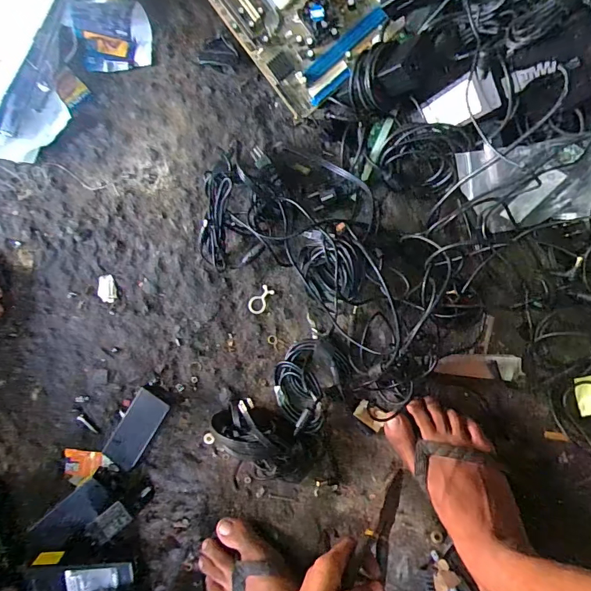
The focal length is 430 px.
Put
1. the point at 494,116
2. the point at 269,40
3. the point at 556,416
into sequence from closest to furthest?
the point at 494,116 < the point at 556,416 < the point at 269,40

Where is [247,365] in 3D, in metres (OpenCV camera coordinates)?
(-0.063, 0.092, 0.561)

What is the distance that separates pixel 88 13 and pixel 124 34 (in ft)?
0.199

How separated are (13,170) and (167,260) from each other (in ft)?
0.878

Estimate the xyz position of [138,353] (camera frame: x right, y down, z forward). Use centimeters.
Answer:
(-20.8, 7.8, 57.1)

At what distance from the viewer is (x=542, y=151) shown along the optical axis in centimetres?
44.3

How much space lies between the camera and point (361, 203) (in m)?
0.558

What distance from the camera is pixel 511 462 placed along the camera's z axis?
500 millimetres

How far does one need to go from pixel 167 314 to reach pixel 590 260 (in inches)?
20.94

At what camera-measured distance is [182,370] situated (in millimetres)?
572

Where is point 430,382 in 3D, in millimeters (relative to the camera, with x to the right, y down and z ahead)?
(163, 104, 505)

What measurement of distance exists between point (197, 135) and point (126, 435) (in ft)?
1.360

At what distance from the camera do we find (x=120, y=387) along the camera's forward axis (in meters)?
0.574

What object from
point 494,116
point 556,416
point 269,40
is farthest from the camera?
point 269,40

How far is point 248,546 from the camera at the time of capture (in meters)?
0.509

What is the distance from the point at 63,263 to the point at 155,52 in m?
0.322

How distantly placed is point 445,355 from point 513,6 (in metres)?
0.385

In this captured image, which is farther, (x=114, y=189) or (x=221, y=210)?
(x=114, y=189)

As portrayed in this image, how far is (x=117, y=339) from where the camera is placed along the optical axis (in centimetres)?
58.5

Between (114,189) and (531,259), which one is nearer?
(531,259)

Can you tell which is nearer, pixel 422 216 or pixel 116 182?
pixel 422 216

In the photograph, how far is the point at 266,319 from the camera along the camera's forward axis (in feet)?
1.856

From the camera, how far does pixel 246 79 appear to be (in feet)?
1.941
